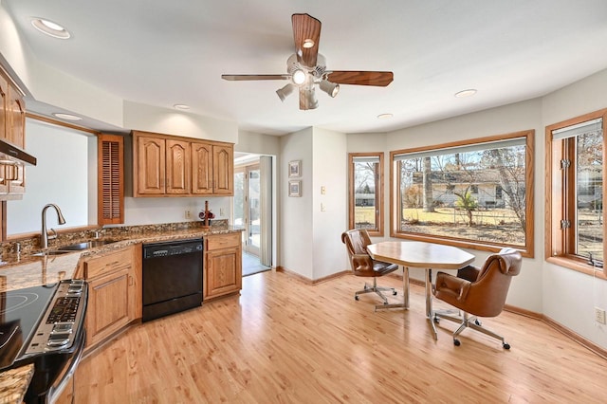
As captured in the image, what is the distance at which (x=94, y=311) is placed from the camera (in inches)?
87.4

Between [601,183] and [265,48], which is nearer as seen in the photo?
[265,48]

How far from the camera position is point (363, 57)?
1.98 meters

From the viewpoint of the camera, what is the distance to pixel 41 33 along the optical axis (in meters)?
1.68

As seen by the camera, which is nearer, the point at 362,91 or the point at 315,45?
the point at 315,45

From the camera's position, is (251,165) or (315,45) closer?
(315,45)

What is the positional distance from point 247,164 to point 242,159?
16 centimetres

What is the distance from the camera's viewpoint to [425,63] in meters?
2.07

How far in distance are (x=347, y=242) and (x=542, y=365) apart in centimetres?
206

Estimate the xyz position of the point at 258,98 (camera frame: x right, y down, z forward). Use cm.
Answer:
(-50, -114, 280)

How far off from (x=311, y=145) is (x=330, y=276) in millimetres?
2157

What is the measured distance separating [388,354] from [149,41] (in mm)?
3077

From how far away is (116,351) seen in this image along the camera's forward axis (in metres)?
2.28

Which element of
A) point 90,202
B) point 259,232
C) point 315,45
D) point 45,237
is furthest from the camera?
point 259,232

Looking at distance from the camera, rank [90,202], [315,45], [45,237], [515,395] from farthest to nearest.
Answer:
1. [90,202]
2. [45,237]
3. [515,395]
4. [315,45]

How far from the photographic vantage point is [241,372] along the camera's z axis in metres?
2.01

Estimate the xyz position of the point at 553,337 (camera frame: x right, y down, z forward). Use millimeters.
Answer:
(2429, 1314, 2473)

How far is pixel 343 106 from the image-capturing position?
3.08 m

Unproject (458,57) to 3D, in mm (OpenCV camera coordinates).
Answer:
(1205, -1124, 1977)

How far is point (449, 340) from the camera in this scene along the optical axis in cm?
241

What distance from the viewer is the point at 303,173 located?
414cm

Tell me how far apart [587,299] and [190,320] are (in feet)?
12.9

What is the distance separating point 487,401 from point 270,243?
11.9ft
